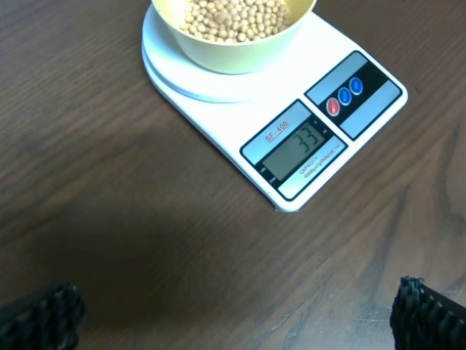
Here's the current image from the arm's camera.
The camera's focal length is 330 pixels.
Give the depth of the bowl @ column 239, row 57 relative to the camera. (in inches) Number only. 8.8
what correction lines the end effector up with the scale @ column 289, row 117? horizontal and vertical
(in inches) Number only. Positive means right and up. (1.5, 0.2)
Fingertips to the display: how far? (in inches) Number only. 7.1
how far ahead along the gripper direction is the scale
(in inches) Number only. 7.3
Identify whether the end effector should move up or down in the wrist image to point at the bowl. up
